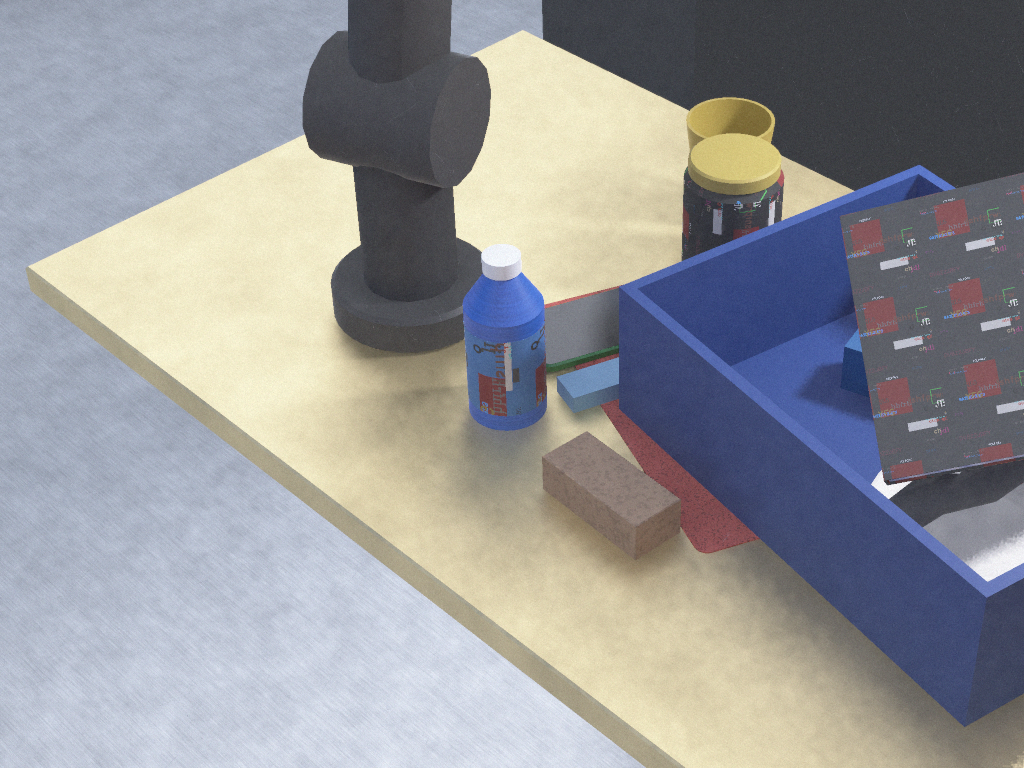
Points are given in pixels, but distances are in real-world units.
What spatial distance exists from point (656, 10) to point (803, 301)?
6.938ft

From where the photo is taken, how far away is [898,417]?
133.3 centimetres

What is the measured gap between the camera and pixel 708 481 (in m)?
1.436

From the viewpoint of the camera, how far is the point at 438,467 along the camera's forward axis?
1475mm

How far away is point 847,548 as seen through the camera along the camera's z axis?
1.298 metres

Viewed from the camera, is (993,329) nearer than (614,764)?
Yes

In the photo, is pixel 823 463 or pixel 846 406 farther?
pixel 846 406

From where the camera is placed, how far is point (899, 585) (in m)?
1.259

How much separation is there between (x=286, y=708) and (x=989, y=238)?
145.4cm

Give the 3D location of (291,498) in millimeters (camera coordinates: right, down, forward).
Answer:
(-332, 172, 2865)

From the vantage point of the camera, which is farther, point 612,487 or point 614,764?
point 614,764

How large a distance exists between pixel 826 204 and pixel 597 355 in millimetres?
222

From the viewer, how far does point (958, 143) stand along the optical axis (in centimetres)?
202.1

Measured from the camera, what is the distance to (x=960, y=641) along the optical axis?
4.004 feet

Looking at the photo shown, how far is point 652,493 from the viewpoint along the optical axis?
139.3 cm

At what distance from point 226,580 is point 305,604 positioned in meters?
0.129

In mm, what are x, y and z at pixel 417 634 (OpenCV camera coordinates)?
(-131, 347, 2636)
